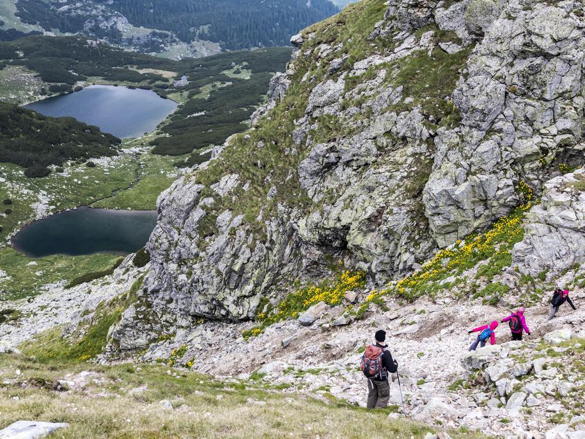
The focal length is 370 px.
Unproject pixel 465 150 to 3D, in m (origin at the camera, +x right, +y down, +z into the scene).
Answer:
(12.64, -5.06, 26.91)

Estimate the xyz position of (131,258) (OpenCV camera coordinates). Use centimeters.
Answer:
(-2789, 669, 6314)

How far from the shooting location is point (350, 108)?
34932 mm

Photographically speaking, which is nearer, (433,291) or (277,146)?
(433,291)

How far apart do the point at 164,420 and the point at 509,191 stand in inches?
983

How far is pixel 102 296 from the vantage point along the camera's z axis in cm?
4952

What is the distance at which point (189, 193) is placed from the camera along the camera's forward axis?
1560 inches

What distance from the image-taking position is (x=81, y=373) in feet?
52.4

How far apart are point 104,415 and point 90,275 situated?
62.3 meters

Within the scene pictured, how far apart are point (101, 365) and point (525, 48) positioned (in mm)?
34311

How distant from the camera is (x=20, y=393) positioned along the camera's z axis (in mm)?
12359

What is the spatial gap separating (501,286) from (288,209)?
1985 centimetres

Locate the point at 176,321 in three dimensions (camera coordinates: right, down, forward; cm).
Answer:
(-1196, 1043, 3745)

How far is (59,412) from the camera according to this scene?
34.2 ft

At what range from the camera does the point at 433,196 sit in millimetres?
26219

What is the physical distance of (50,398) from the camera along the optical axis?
12112 millimetres

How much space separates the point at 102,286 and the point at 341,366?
5164 centimetres

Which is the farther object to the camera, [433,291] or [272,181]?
[272,181]

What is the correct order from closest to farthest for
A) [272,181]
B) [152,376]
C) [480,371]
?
[480,371]
[152,376]
[272,181]

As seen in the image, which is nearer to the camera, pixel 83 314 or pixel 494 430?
pixel 494 430

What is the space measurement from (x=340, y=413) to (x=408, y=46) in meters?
33.6

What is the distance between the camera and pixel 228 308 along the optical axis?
112 ft

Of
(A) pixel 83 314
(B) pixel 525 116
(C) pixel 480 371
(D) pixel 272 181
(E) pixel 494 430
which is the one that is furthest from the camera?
(A) pixel 83 314
